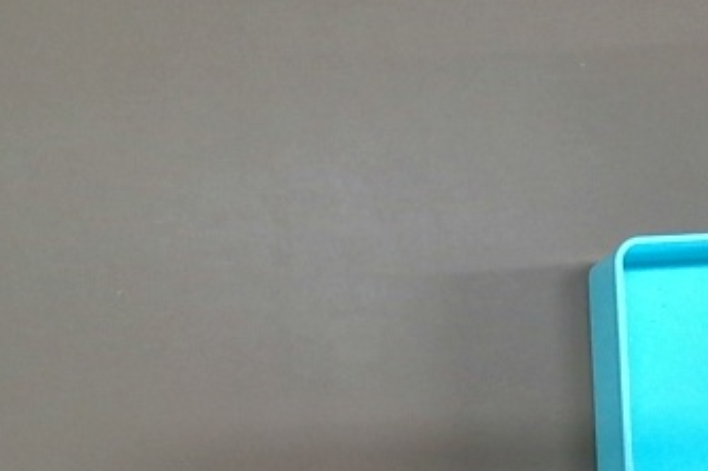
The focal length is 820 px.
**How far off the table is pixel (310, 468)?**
0.0in

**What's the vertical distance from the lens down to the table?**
23.0in

